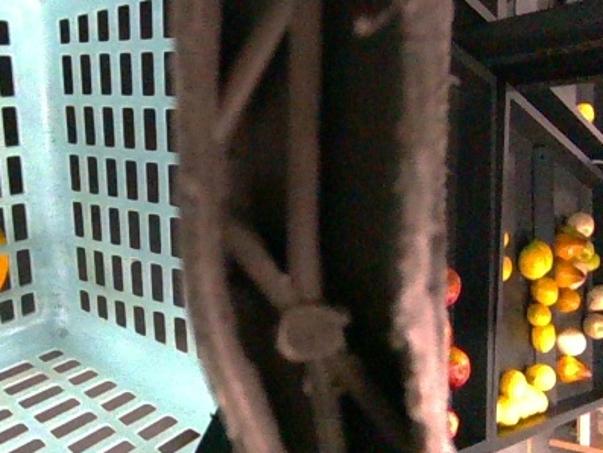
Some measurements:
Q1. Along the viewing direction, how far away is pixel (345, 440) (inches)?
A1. 2.4 inches

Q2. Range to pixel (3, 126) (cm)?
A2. 30.3 centimetres

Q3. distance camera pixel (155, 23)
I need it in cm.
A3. 26.5 centimetres

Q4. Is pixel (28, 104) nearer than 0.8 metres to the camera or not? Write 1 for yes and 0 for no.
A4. 1

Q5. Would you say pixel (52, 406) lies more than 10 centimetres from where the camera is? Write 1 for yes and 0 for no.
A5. 1

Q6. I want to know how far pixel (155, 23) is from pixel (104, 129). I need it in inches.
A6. 2.5 inches

